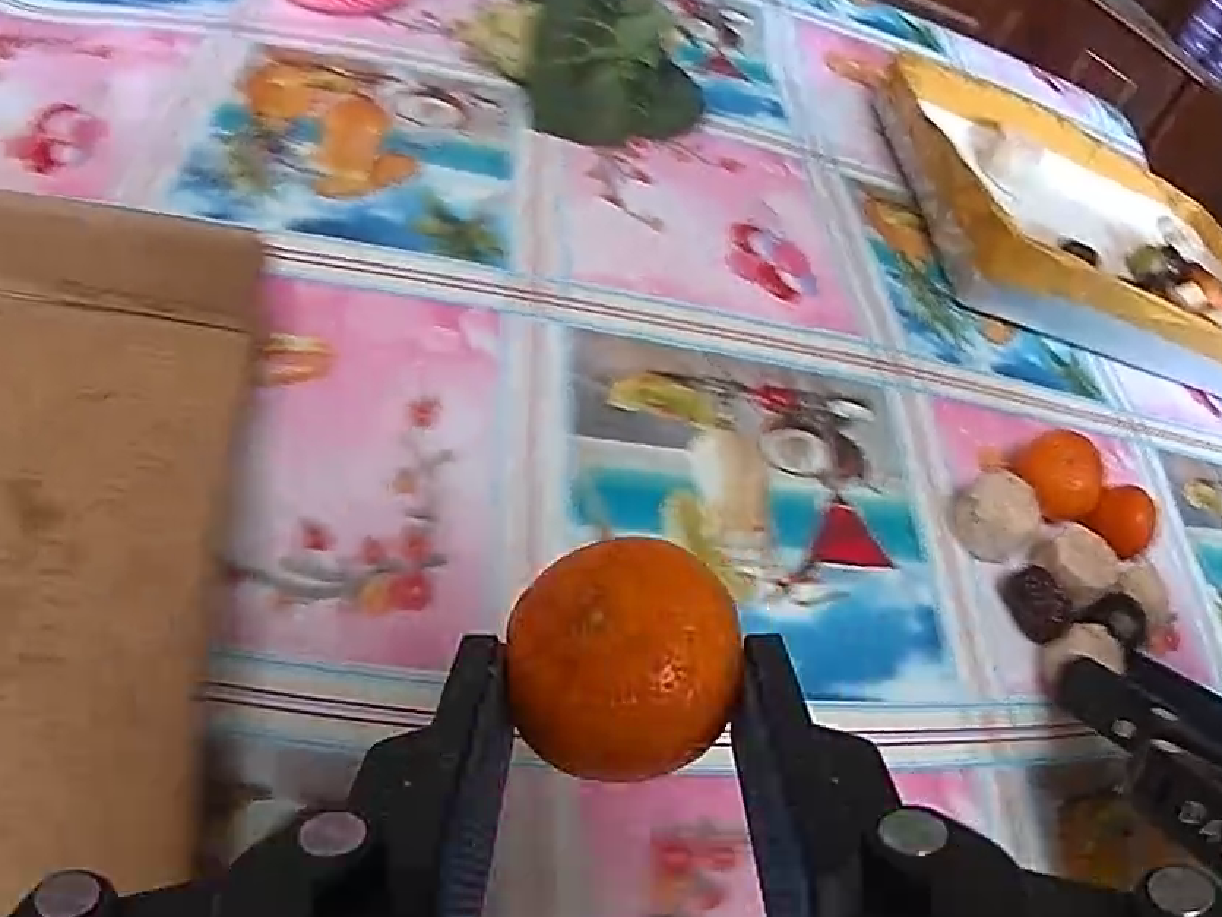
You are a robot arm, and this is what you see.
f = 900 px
How wide is the orange at pixel <623, 644>, for grasping purposes?

approximately 1.2 in

Farther one, the orange at pixel <623, 644> or the yellow-rimmed tray at pixel <1004, 275>?

the yellow-rimmed tray

